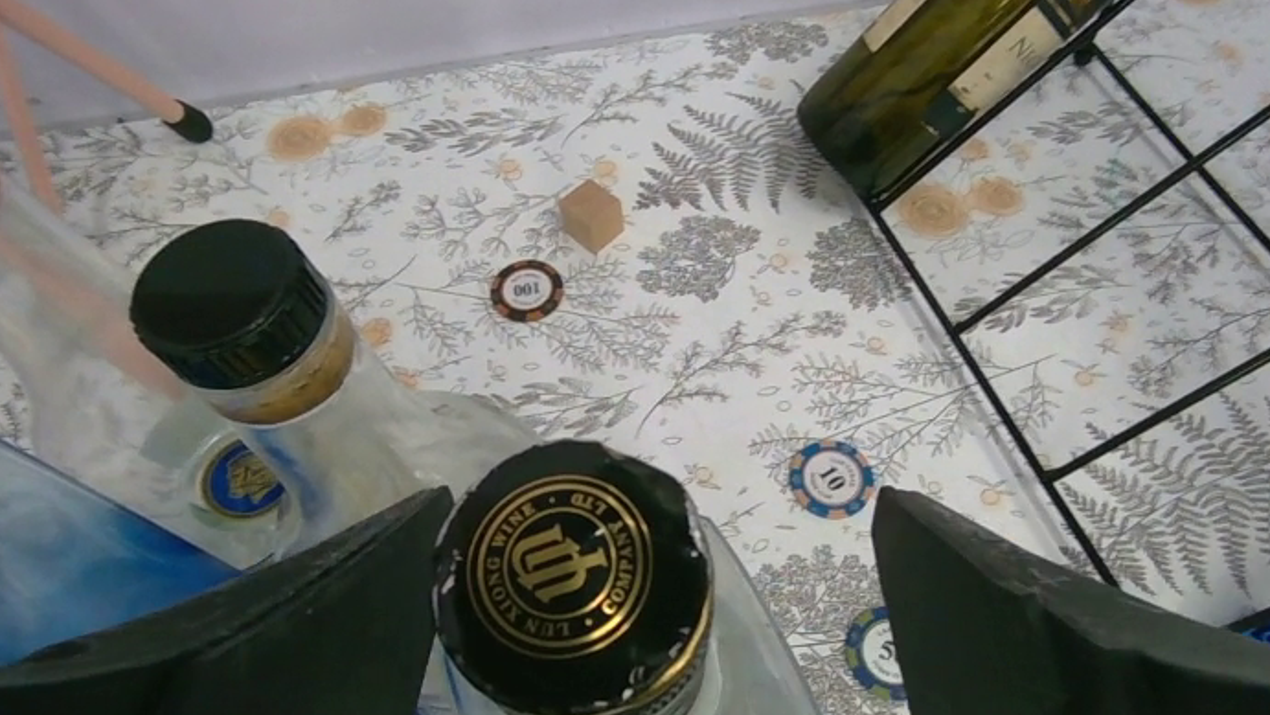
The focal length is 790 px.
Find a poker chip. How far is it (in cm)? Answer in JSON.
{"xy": [524, 289], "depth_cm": 43.2}
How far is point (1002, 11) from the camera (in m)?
0.36
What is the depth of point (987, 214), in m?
0.46
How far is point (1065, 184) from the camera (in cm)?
46.5
